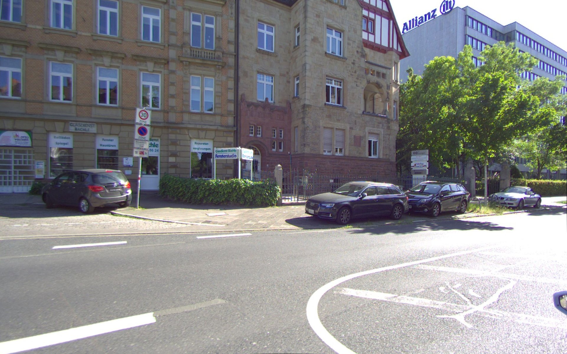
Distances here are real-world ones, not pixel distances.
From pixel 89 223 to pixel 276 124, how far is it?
1424cm

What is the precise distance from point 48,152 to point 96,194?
8773mm

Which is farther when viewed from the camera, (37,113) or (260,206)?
(37,113)

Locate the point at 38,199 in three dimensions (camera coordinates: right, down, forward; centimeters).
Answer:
(-1109, 86, 1306)

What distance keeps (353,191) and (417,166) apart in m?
12.9

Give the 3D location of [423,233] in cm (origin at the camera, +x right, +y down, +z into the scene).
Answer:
(392, 148, 830)

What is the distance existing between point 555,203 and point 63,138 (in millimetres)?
32275

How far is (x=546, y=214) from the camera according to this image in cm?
1396

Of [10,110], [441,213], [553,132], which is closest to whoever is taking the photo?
[441,213]

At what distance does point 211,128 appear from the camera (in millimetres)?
18713

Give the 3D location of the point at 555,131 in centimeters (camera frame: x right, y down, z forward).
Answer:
(2239, -382, 2410)

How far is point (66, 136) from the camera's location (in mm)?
16646

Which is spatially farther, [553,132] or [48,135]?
[553,132]

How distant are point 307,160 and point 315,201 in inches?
375

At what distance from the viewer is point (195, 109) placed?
725 inches

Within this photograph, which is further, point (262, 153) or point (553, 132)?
point (553, 132)

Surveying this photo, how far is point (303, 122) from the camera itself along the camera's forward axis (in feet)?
65.1

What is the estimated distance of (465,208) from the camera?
15284 millimetres

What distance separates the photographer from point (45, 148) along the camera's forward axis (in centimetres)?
1624

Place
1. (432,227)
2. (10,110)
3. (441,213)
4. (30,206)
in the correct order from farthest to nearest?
(10,110) → (441,213) → (30,206) → (432,227)

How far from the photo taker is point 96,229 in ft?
25.8

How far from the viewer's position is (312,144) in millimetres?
20175

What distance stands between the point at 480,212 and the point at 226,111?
15541 millimetres
